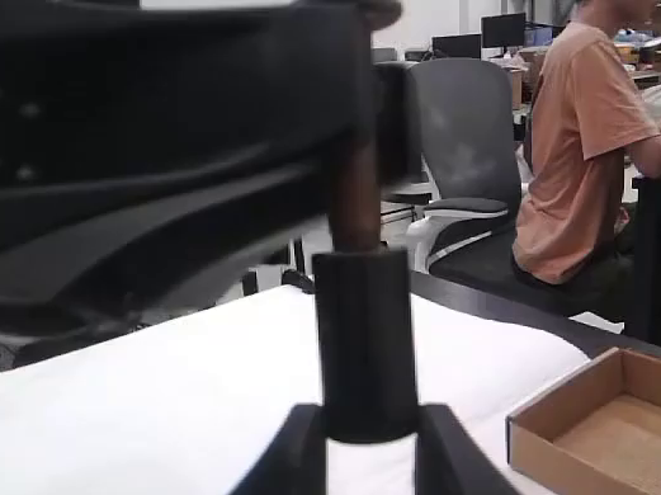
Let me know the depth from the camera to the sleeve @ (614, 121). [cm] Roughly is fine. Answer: Around 131 cm.
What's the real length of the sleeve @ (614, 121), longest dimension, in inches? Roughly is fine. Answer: Around 9 in.
